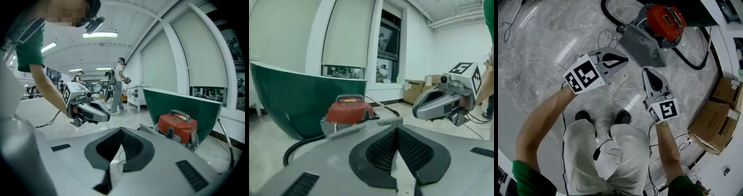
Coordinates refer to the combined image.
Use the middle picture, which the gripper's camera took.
[request] what depth is the vacuum at x=349, y=108 at
A: 20.7 cm B: 13.0 cm C: 52.7 cm D: 33.1 cm
[reply] D
[request] How much distance separates the camera from the surface at x=363, y=60?
A: 147.3 cm B: 606.3 cm C: 298.9 cm
[reply] A
[request] need distance the surface at x=343, y=35 to the vacuum at x=349, y=108
A: 675.7 cm B: 314.1 cm C: 146.1 cm D: 67.9 cm
[reply] C
[request] Tell me the distance between the surface at x=447, y=114 and the surface at x=448, y=130.
A: 96.5 cm B: 44.4 cm
[reply] A
[request] Q: distance between the surface at x=403, y=101 and the surface at x=363, y=60?
A: 124.9 cm B: 366.5 cm C: 214.0 cm D: 72.9 cm
[reply] A
[request] The surface at x=448, y=130 or the surface at x=456, y=49: which one is nearer the camera?
A: the surface at x=448, y=130 B: the surface at x=456, y=49
[reply] A
[request] Report the depth value at the surface at x=361, y=119.
A: 139.5 cm B: 285.2 cm C: 68.2 cm D: 33.4 cm
[reply] D
